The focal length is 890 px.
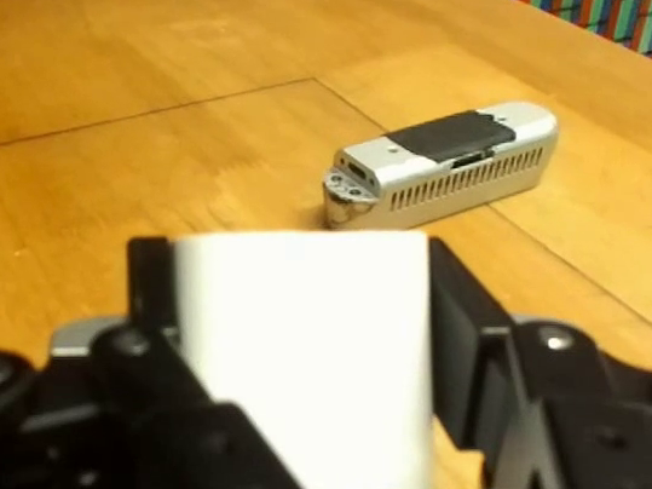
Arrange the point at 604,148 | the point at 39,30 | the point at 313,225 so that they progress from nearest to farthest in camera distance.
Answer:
the point at 313,225, the point at 604,148, the point at 39,30

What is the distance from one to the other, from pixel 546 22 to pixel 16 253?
311 mm

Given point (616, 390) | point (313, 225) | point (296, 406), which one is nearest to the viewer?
point (616, 390)

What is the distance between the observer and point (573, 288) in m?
0.287

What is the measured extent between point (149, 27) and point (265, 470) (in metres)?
0.397

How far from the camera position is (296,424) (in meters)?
0.140

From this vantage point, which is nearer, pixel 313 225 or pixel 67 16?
pixel 313 225

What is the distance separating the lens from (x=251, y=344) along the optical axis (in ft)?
0.457

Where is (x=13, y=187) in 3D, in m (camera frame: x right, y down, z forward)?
(-0.114, -0.021, 0.312)

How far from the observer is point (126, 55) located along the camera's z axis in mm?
422

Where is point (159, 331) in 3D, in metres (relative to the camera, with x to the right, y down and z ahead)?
(-0.024, 0.012, 0.126)

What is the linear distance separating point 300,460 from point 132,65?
1.010ft

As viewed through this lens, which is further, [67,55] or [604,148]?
[67,55]

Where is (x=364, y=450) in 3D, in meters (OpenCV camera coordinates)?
(0.006, 0.032, 0.142)

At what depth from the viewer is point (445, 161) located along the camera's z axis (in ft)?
0.981

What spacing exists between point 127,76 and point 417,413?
0.961ft

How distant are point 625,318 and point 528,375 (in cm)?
16.3

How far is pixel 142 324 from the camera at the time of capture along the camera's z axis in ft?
0.410

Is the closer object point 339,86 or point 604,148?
point 604,148

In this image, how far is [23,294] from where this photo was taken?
0.850 ft

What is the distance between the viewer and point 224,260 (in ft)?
0.458

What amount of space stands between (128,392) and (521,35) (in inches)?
15.50

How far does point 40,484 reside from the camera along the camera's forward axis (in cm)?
11.3
